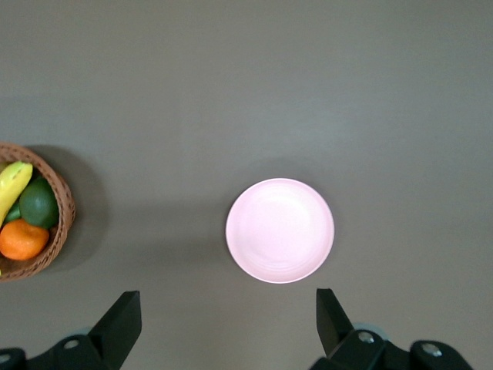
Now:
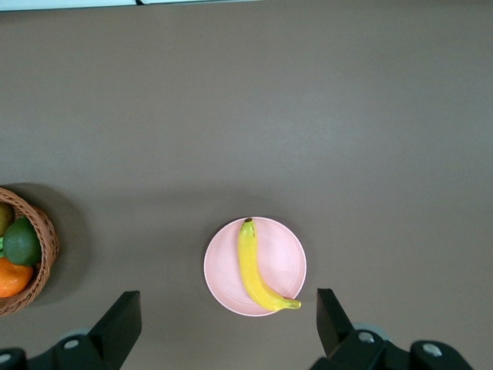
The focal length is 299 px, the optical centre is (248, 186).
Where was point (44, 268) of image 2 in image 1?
[61, 230]
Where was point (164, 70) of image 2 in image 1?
[186, 26]
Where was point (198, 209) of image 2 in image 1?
[220, 171]
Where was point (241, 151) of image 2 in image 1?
[265, 111]
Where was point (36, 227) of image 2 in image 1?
[54, 186]
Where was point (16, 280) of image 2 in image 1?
[32, 242]
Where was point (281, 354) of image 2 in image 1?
[306, 326]
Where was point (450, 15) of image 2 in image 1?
out of view
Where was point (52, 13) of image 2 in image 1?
out of view
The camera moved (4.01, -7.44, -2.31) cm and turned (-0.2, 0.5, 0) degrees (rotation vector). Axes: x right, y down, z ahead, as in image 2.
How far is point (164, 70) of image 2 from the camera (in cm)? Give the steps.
Match in image 1: (186, 26)
Lens distortion: small
Corrected for the turn = (186, 26) rotated by (0.2, -0.5, 0) degrees = (183, 24)
Shift in y = 24 - 70 = -46 px
Pixels from centre = 24 - 186 = -162 px
Depth = (focal length * move down - pixels from centre * move ahead) / shift = (299 * (-7.44) - (-162) * (-2.31)) / (-46) = (-2224.56 - 374.22) / (-46) = -2598.78 / (-46) = 56.5 cm
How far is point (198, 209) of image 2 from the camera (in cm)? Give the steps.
Match in image 1: (220, 171)
Lens distortion: small
Corrected for the turn = (220, 171) rotated by (0.2, -0.5, 0) degrees = (217, 170)
Shift in y = 170 - 209 = -39 px
Pixels from centre = 170 - 186 = -16 px
Depth = (focal length * move down - pixels from centre * move ahead) / shift = (299 * (-7.44) - (-16) * (-2.31)) / (-39) = (-2224.56 - 36.96) / (-39) = -2261.52 / (-39) = 58.0 cm
